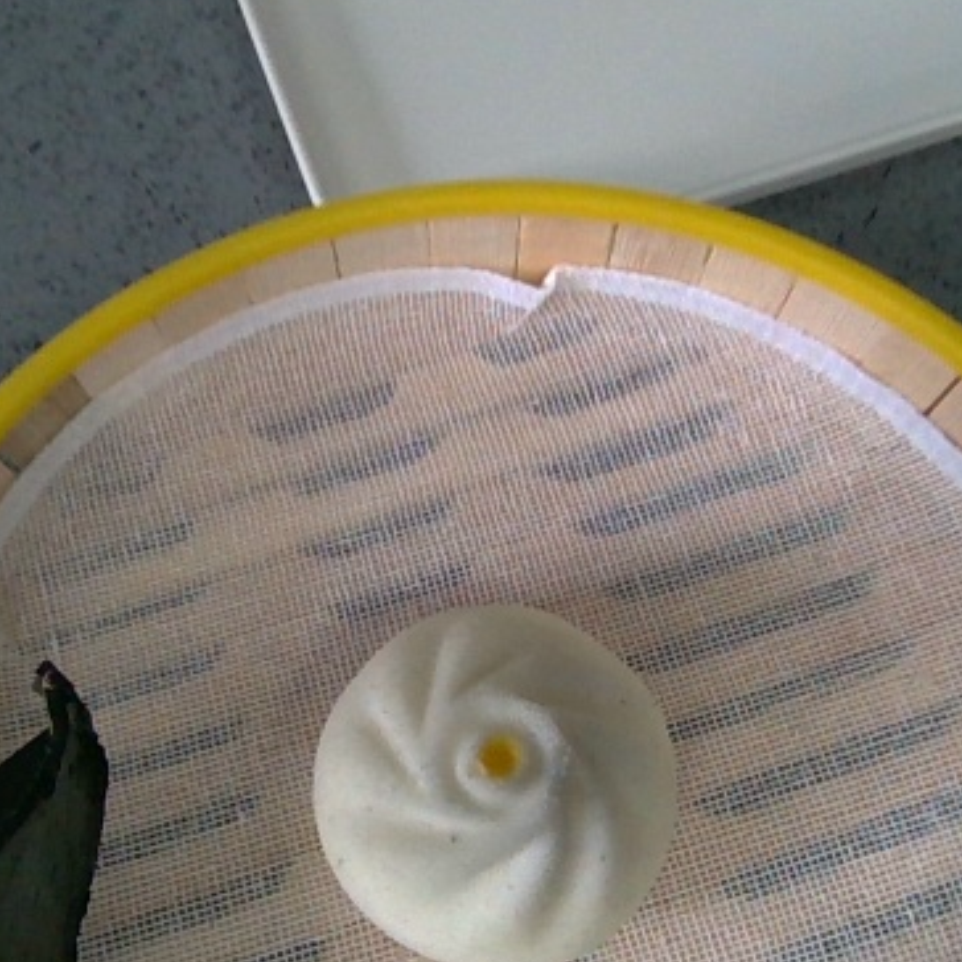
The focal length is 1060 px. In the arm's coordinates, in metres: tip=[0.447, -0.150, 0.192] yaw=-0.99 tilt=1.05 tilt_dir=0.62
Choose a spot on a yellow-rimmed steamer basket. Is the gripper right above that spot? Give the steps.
Yellow-rimmed steamer basket: at (609, 434)
Where the gripper would land: (514, 867)
Error right in the image: about 0.021 m
Error up in the image: about 0.087 m
Image right, in the arm's axes = (cos(yaw), sin(yaw)) = (cos(-0.99), sin(-0.99)) = (0.549, -0.836)
Image up, in the arm's axes = (-sin(yaw), cos(yaw)) = (0.836, 0.549)
Move = error right * image right + error up * image up = 0.021 * (0.549, -0.836) + 0.087 * (0.836, 0.549) = (0.084, 0.030) m
Goal = tip + move = (0.447, -0.150) + (0.084, 0.030) = (0.531, -0.120) m
Distance to move = sqrt(0.084^2 + 0.030^2) = 0.089 m
Lined up (within 0.02 m)? 0.089 >= 0.02, so no
